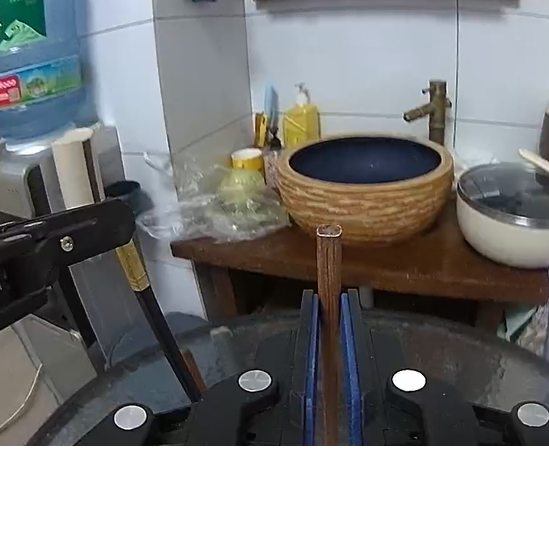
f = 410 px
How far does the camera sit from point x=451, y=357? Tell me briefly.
Looks like 51.4 centimetres.

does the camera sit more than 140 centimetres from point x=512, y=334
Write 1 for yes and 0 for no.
0

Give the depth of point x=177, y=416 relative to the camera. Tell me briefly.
Estimated at 7.5 centimetres.

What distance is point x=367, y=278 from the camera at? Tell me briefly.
Maybe 72.8 centimetres.

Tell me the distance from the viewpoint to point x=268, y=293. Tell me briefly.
Maybe 111.5 centimetres.

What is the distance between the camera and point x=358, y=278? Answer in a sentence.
The depth is 73.6 centimetres.

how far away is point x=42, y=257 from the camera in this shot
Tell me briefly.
10.5 centimetres or so.

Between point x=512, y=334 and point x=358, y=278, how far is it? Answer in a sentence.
They're about 33.8 centimetres apart.

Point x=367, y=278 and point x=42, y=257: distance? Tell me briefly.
Looks like 67.4 centimetres.

